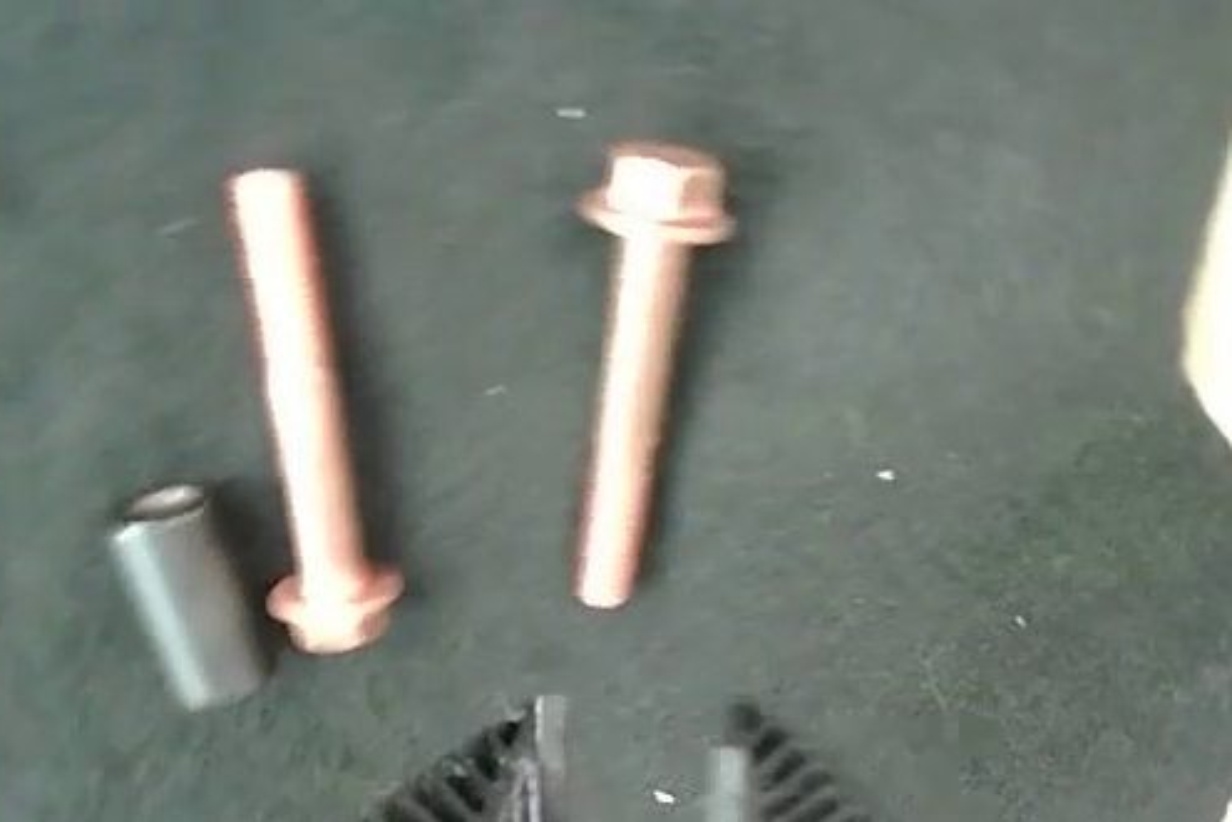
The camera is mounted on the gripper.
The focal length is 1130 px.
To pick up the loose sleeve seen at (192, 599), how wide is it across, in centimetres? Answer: Roughly 1.9 centimetres.
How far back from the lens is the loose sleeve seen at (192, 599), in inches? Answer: Roughly 7.4 inches.
